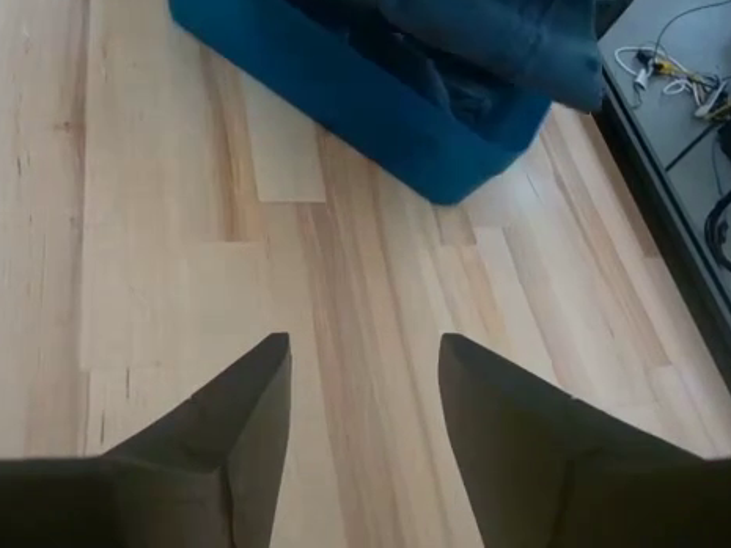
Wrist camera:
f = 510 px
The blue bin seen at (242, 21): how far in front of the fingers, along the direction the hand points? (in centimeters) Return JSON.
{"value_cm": 25.4}
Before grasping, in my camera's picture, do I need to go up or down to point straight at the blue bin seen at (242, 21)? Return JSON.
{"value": "up"}
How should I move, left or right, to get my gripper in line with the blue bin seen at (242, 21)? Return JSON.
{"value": "left"}
